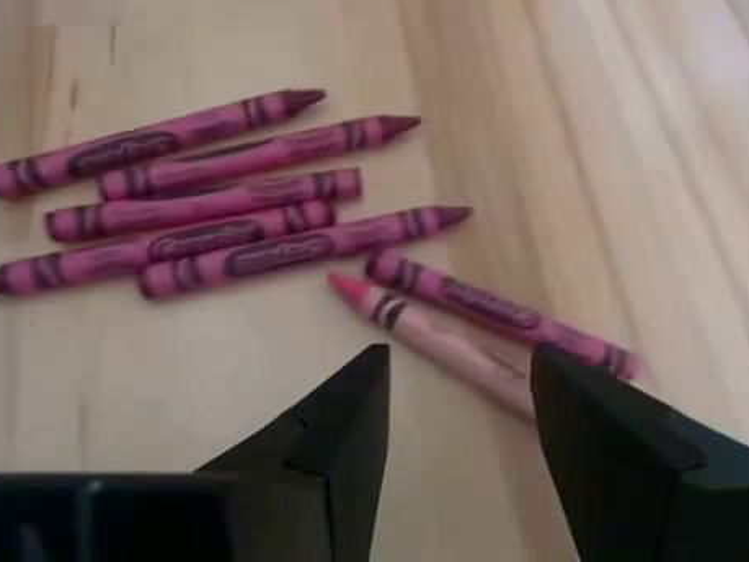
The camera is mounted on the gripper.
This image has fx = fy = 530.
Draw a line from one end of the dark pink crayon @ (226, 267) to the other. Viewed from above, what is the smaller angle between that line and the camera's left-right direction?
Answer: 17°
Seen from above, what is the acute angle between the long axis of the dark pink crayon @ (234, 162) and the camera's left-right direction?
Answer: 20°
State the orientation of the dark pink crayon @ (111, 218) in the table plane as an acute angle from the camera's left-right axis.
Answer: 14°
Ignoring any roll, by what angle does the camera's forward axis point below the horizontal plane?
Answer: 69°
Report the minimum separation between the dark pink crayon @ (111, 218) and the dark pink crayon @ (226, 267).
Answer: 0.9 centimetres
